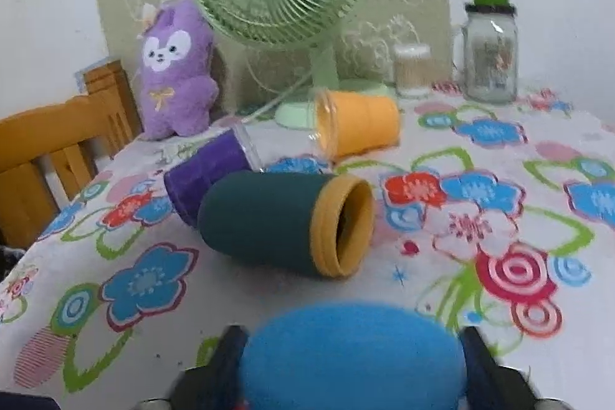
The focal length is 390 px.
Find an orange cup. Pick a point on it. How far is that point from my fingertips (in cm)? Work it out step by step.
Where the fingertips would meet: at (354, 340), depth ~ 12.9 cm
Orange cup: at (357, 120), depth ~ 35.6 cm
Ahead = object depth - fingertip depth = 35.6 - 12.9 = 22.7 cm
Right of the fingertips ~ 0.5 cm
Down from the fingertips ~ -14.6 cm
Straight-line distance = sqrt(ahead**2 + right**2 + down**2) = sqrt(22.7**2 + 0.5**2 + (-14.6)**2) = 27.0 cm
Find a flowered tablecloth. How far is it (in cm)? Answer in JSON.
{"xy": [604, 338], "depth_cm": 17.2}
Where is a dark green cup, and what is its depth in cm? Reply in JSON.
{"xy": [286, 223], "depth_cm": 21.8}
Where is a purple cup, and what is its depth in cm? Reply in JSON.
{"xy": [205, 176], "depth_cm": 28.5}
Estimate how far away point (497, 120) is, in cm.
44.0
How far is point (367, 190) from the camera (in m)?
0.250
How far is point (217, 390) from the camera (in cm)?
8.6
